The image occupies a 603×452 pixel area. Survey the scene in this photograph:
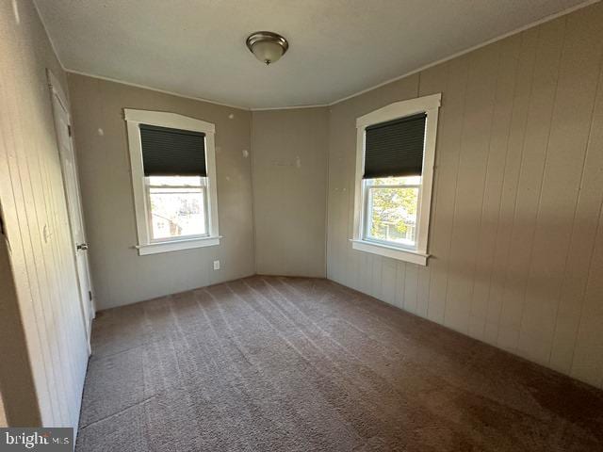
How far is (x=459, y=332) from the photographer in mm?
2420

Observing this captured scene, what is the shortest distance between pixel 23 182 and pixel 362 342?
244 cm

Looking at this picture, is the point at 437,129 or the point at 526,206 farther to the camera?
the point at 437,129

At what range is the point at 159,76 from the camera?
2.62 m

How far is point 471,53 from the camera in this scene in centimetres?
215

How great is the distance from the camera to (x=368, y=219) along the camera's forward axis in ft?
10.6

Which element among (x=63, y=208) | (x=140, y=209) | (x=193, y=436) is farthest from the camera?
(x=140, y=209)

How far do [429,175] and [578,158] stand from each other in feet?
3.26

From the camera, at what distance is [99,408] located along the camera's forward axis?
160cm

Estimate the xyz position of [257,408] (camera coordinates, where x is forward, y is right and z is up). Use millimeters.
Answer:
(1613, -276, -1148)

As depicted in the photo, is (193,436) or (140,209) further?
(140,209)

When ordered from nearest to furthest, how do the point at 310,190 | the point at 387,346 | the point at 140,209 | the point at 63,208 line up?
the point at 63,208 < the point at 387,346 < the point at 140,209 < the point at 310,190

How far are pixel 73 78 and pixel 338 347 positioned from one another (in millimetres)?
3569

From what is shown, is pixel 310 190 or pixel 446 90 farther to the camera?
pixel 310 190

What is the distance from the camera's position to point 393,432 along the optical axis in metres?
1.45

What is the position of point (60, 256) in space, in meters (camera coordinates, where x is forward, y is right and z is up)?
(1.61, -1.52, -0.19)

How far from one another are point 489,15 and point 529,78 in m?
0.55

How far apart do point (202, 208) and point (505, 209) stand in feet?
10.8

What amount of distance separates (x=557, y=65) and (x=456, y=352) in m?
2.26

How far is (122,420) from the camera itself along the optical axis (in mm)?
1523

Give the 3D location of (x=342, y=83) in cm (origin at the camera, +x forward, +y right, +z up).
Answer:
(283, 45, 158)

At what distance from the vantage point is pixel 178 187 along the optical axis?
320cm

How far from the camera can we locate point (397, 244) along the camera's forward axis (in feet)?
9.62
